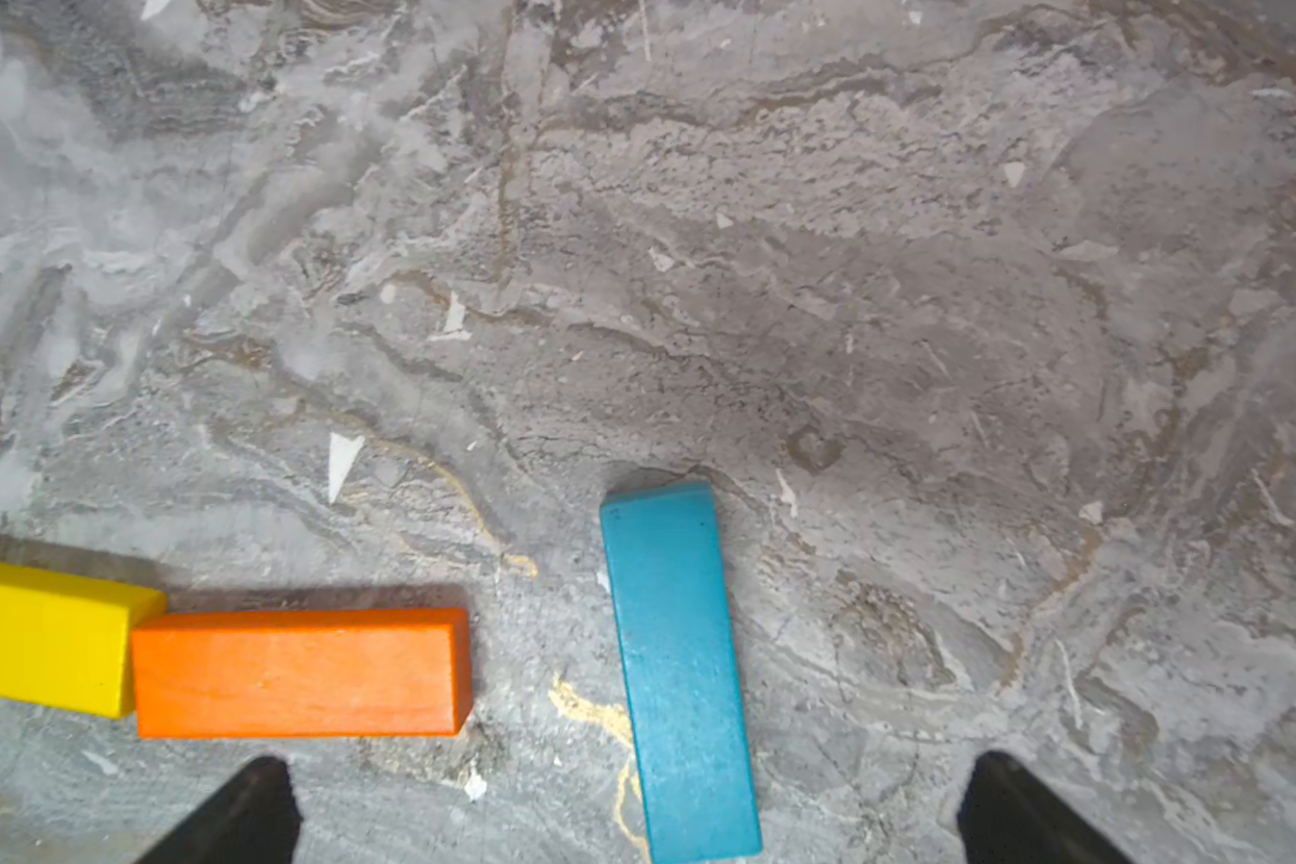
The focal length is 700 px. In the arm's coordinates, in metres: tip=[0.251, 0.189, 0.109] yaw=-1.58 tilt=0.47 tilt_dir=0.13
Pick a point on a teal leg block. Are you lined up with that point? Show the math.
Teal leg block: at (686, 674)
Where the gripper would land: (661, 611)
Error right in the picture ≈ 0.007 m
Error up in the picture ≈ -0.015 m
Picture right, in the arm's axes = (cos(yaw), sin(yaw)) = (cos(-1.58), sin(-1.58)) = (-0.009, -1.000)
Picture up, in the arm's axes = (-sin(yaw), cos(yaw)) = (1.000, -0.009)
Move = error right × picture right + error up × picture up = 0.007 × (-0.009, -1.000) + (-0.015) × (1.000, -0.009) = (-0.015, -0.007) m
Goal = tip + move = (0.251, 0.189) + (-0.015, -0.007) = (0.236, 0.182) m
Distance to move = √((-0.015)² + (-0.007)²) = 0.017 m
Lined up (within 0.02 m)? 0.017 < 0.02, so yes
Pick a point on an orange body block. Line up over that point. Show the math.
Orange body block: at (300, 674)
Where the gripper would land: (661, 611)
Error right in the picture ≈ -0.096 m
Error up in the picture ≈ -0.019 m
Picture right, in the arm's axes = (cos(yaw), sin(yaw)) = (cos(-1.58), sin(-1.58)) = (-0.009, -1.000)
Picture up, in the arm's axes = (-sin(yaw), cos(yaw)) = (1.000, -0.009)
Move = error right × picture right + error up × picture up = -0.096 × (-0.009, -1.000) + (-0.019) × (1.000, -0.009) = (-0.018, 0.096) m
Goal = tip + move = (0.251, 0.189) + (-0.018, 0.096) = (0.233, 0.285) m
Distance to move = √((-0.018)² + 0.096²) = 0.098 m
Lined up before the move (within 0.02 m)? 0.098 ≥ 0.02, so no
